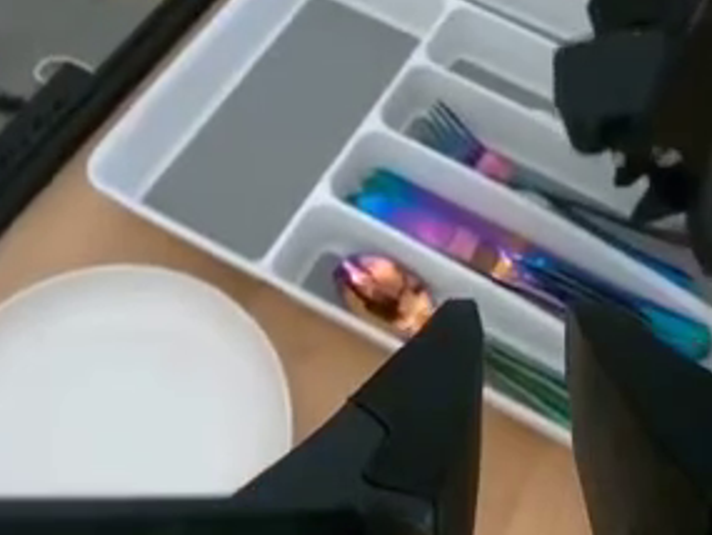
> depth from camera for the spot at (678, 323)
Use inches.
Somewhere near 18.8 in.
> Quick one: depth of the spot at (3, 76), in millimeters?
1575 mm.
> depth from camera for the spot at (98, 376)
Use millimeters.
475 mm from the camera.
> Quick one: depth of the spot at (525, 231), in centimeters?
The spot at (525, 231) sits about 50.3 cm away.
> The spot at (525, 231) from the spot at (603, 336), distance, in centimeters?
About 42.1 cm apart.
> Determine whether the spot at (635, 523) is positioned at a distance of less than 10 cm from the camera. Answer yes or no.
yes
